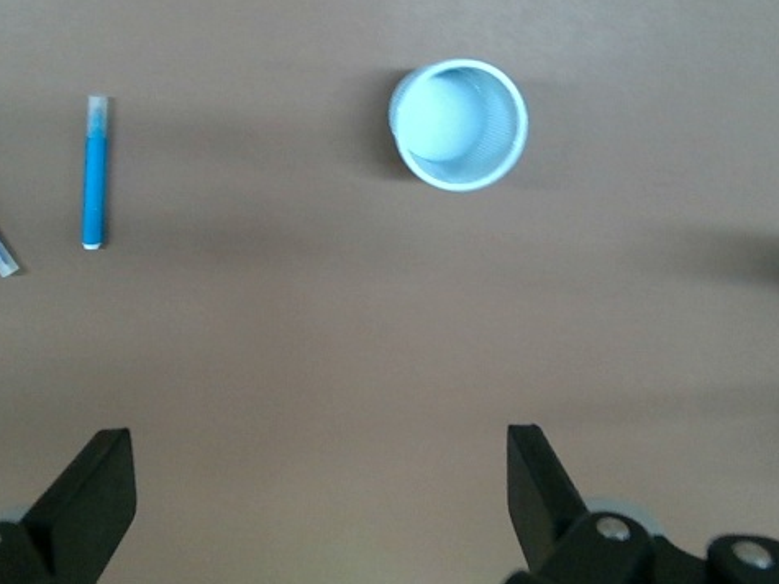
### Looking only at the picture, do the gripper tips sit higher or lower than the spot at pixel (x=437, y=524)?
higher

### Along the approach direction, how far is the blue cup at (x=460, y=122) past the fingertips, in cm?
around 36.8 centimetres

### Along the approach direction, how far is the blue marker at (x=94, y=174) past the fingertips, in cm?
around 37.3 centimetres

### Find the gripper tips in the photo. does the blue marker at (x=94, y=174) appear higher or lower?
higher

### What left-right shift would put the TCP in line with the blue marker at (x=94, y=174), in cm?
left: 21.0 centimetres

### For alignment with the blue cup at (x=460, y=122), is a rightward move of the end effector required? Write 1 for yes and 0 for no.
1

